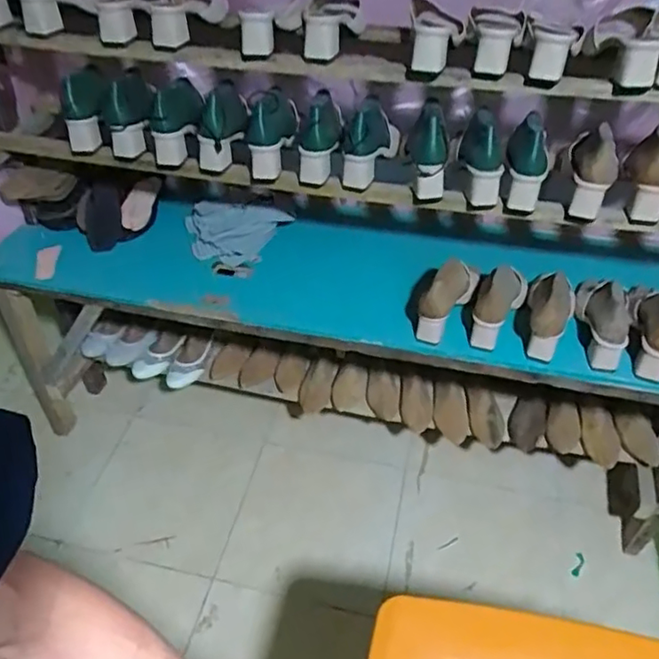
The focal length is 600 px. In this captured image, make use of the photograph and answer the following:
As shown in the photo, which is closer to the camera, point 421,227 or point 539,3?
point 539,3

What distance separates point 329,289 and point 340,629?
0.804 m

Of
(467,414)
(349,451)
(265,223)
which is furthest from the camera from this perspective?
(349,451)

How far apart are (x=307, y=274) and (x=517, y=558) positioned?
2.905 ft

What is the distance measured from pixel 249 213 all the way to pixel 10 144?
0.503m

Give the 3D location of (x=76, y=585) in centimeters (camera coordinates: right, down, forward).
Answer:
(-15.9, 16.1, 37.9)

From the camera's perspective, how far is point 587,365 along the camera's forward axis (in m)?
1.107

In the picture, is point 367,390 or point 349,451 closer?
point 367,390

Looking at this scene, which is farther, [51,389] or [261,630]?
[51,389]

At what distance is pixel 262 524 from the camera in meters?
1.573

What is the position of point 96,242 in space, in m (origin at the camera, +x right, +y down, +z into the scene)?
(-0.543, -0.204, 1.402)

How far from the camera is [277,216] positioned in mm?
1379

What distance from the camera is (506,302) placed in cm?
112.8

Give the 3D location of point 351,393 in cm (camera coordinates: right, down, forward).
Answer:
(5.6, 16.6, 155.1)

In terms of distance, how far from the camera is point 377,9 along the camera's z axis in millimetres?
1104

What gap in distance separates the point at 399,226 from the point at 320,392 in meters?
0.463

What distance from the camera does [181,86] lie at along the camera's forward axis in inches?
43.16

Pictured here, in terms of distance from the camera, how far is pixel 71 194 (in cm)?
132.7

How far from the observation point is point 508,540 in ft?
5.115

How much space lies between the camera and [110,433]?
1809mm

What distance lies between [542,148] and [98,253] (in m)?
0.994

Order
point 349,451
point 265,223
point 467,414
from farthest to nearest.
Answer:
point 349,451
point 467,414
point 265,223

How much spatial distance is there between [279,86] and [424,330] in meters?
0.524
